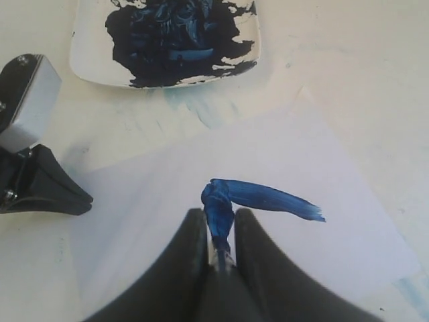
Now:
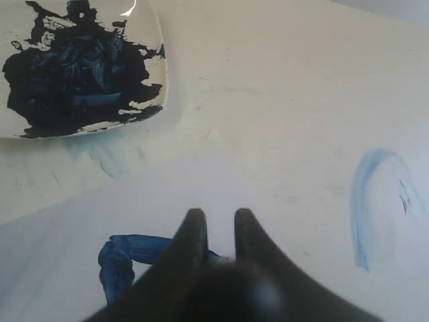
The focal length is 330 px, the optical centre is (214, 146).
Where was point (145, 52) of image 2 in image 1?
[234, 10]
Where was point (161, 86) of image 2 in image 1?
[253, 42]
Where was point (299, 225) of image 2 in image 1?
[395, 183]
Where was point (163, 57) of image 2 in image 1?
[254, 14]
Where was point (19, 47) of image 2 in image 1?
[118, 5]
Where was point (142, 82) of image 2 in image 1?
[233, 39]
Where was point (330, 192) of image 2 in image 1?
out of view
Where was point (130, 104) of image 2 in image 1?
[222, 60]
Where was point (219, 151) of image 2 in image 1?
[310, 108]
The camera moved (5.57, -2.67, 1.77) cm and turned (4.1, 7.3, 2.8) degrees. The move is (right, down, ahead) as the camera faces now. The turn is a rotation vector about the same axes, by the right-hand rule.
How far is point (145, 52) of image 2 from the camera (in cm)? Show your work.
In image 1: (234, 10)
Lens distortion: small
Corrected for the turn = (234, 10) rotated by (-4.1, -7.3, -2.8) degrees = (186, 37)
Disparity in x = 186 − 145 = 41 px
Pixels from centre = 186 − 214 = -28 px
Depth = (focal length × move right − pixels from centre × move ahead) / disparity = (330 × 5.57 − (-28) × 1.77) / 41 = (1838.1 − (-49.56)) / 41 = 1887.66 / 41 = 46.0 cm
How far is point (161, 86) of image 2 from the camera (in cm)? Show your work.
In image 1: (253, 42)
Lens distortion: small
Corrected for the turn = (253, 42) rotated by (-4.1, -7.3, -2.8) degrees = (206, 67)
Disparity in x = 206 − 161 = 45 px
Pixels from centre = 206 − 214 = -8 px
Depth = (focal length × move right − pixels from centre × move ahead) / disparity = (330 × 5.57 − (-8) × 1.77) / 45 = (1838.1 − (-14.16)) / 45 = 1852.26 / 45 = 41.2 cm
